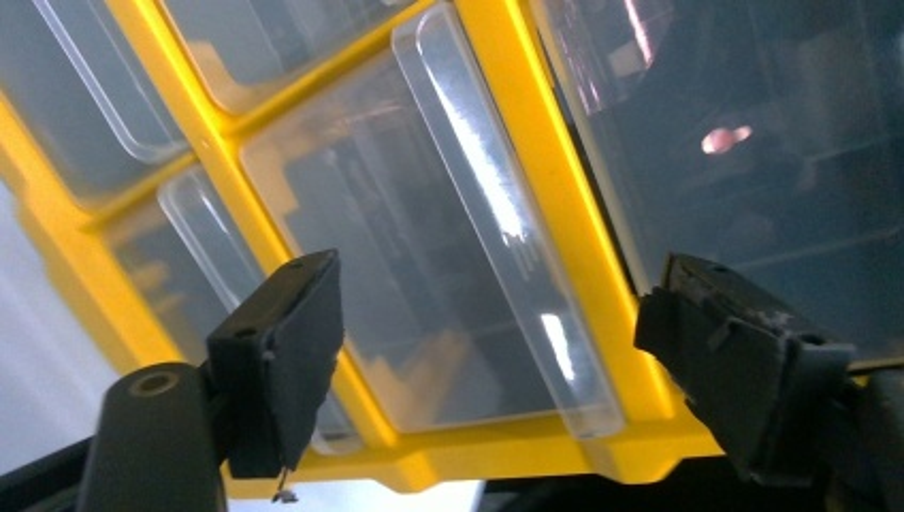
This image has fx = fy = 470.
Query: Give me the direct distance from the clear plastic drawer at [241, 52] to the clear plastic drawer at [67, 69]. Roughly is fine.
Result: Best guess: 8 cm.
